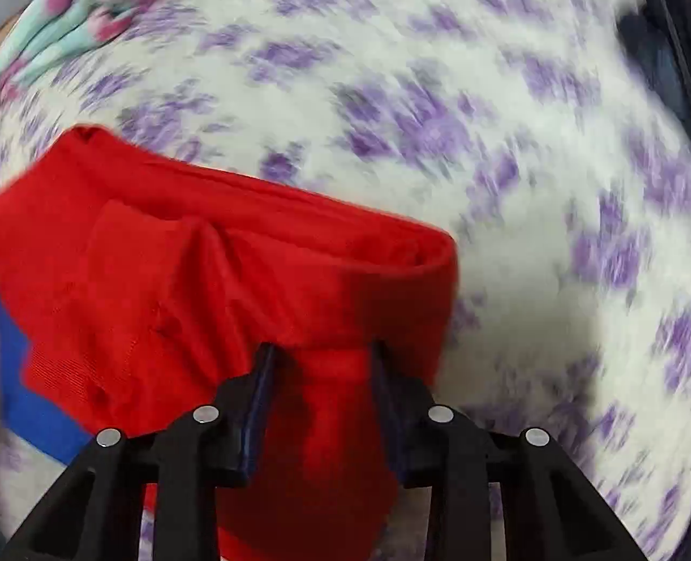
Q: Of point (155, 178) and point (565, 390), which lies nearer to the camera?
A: Point (565, 390)
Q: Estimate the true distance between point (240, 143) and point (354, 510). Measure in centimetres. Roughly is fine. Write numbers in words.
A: Seventeen centimetres
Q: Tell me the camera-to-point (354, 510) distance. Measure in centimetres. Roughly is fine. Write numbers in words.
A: Ten centimetres
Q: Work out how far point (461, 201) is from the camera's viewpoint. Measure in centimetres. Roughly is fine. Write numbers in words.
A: Thirteen centimetres
